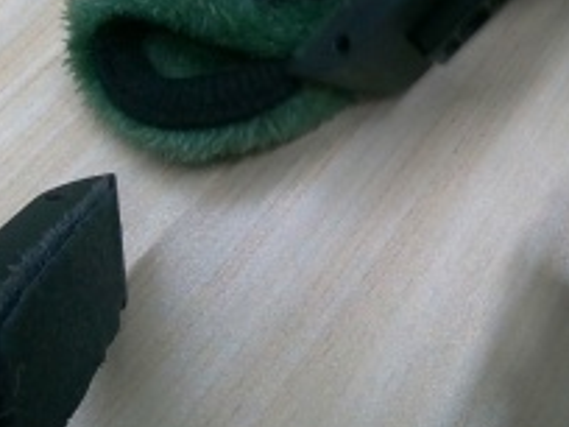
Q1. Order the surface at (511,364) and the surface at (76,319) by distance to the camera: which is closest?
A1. the surface at (76,319)

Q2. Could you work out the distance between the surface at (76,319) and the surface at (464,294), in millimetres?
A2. 63 mm

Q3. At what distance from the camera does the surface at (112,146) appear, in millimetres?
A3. 118 mm

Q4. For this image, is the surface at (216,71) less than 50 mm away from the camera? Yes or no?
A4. no

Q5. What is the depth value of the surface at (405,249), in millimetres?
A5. 108 mm

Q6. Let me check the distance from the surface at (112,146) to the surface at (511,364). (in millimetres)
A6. 82 mm

